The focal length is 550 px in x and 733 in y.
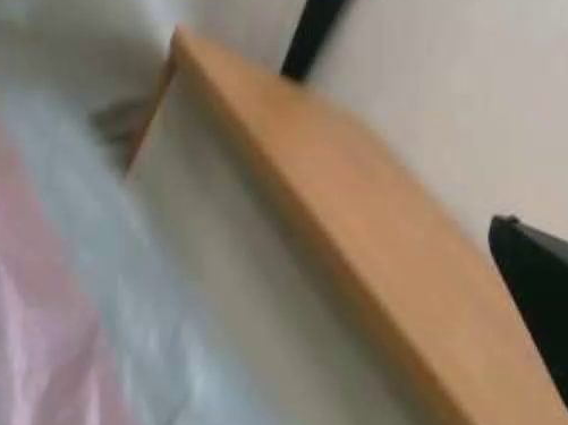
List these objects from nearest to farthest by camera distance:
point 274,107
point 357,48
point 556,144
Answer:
point 274,107, point 556,144, point 357,48

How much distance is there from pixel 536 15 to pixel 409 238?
285mm

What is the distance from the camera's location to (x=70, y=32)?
42.0cm

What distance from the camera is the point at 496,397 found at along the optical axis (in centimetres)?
32.7

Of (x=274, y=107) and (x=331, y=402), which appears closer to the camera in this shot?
(x=331, y=402)

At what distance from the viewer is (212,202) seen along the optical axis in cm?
40.1

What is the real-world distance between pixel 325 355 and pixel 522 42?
0.405 m

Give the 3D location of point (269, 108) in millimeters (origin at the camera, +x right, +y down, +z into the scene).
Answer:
(-13, -63, 442)

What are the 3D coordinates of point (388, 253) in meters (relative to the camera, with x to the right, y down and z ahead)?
(0.069, 0.020, 0.384)

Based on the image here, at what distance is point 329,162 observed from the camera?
0.448 m

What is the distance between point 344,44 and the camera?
2.386ft

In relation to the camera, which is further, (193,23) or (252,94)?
(193,23)

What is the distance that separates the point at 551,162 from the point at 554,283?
1.754 feet

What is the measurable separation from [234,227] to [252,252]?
0.068 feet

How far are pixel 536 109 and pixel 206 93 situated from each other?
1.248 ft

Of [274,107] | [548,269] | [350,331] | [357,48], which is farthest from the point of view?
[357,48]

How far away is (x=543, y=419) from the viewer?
35.6 cm

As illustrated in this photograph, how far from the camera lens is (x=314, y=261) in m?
0.349

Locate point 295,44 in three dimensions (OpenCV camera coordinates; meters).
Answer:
(0.013, -0.164, 0.724)

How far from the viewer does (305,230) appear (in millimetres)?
339

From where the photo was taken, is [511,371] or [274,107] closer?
[511,371]

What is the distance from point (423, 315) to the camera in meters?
0.342

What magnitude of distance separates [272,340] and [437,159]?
0.357 metres
